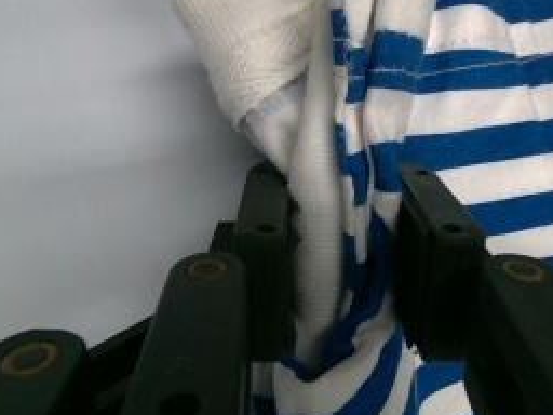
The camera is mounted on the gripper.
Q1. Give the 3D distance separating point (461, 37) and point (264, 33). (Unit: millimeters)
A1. roughly 55 mm

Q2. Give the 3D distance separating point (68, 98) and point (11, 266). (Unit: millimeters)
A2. roughly 35 mm

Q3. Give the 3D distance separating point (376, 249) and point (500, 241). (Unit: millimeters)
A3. roughly 45 mm

